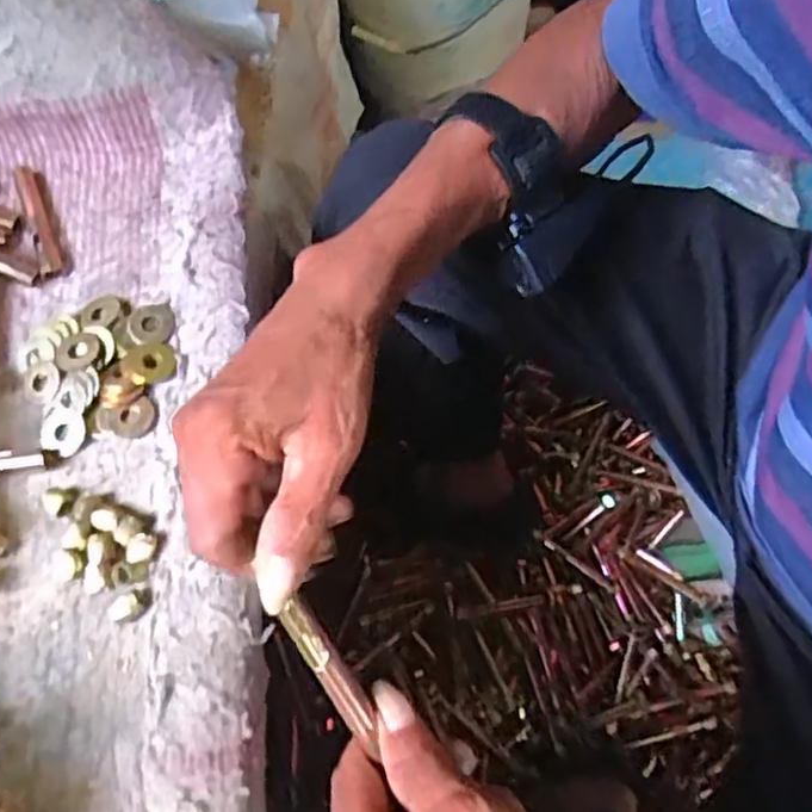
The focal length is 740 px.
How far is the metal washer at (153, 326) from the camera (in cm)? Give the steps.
Edges: (125, 324), (175, 324)
True size ~ 2.9 cm
Apparent size = 175 - 125 = 50 px
Distance = focal length * true size / apparent size = 740 * 2.9 / 50 = 42.9 cm
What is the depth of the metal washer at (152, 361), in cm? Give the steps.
Edges: (121, 363), (177, 363)
True size ~ 3.1 cm
Apparent size = 177 - 121 = 56 px
Distance = focal length * true size / apparent size = 740 * 3.1 / 56 = 41.0 cm
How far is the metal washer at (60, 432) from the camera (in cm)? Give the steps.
Edges: (63, 407), (63, 458)
True size ~ 2.7 cm
Apparent size = 458 - 407 = 51 px
Distance = focal length * true size / apparent size = 740 * 2.7 / 51 = 39.2 cm
